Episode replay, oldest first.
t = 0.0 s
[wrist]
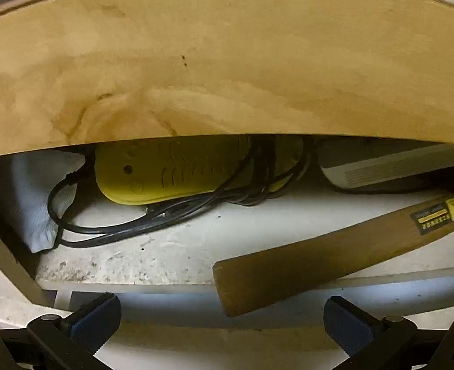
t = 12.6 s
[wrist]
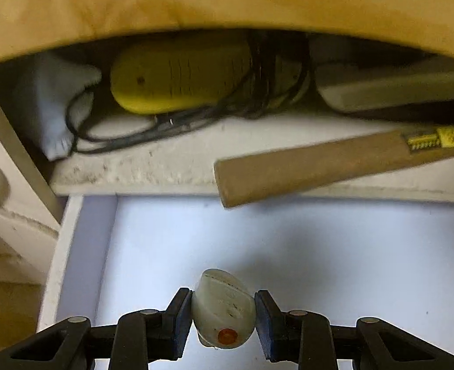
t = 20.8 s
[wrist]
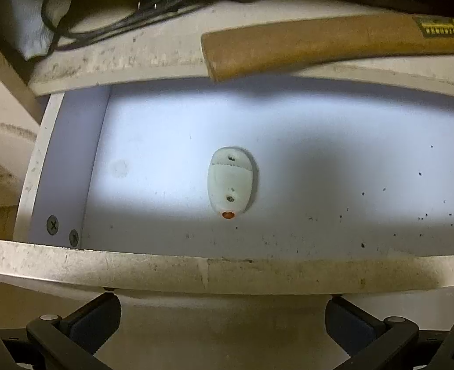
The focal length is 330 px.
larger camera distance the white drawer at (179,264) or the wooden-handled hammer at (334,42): The wooden-handled hammer.
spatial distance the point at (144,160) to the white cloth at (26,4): 0.137 m.
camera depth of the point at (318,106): 0.238 m.
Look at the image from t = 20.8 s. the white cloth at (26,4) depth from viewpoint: 0.148 m.
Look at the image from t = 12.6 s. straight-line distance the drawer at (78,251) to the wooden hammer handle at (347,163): 0.194 m.
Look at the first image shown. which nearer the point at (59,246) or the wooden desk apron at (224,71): The wooden desk apron at (224,71).
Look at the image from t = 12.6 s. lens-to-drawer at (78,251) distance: 0.218 m.
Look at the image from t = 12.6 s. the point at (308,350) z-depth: 0.076 m.
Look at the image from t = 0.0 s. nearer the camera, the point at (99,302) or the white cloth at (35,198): The point at (99,302).
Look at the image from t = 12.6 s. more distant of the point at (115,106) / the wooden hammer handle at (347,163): The point at (115,106).
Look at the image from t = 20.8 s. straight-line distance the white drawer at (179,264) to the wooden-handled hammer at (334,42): 0.124 m.
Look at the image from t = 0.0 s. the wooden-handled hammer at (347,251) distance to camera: 0.179 m.
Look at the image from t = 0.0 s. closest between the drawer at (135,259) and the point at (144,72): The point at (144,72).
